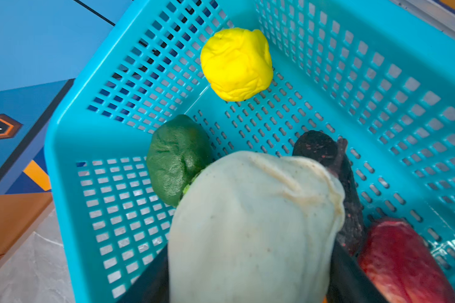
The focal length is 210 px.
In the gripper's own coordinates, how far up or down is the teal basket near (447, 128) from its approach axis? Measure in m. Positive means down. -0.041
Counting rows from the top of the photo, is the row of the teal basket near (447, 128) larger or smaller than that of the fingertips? smaller
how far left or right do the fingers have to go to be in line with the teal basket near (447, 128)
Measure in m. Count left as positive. -0.098
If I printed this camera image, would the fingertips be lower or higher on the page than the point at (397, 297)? higher
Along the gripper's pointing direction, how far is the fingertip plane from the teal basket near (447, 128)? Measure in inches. 1.3
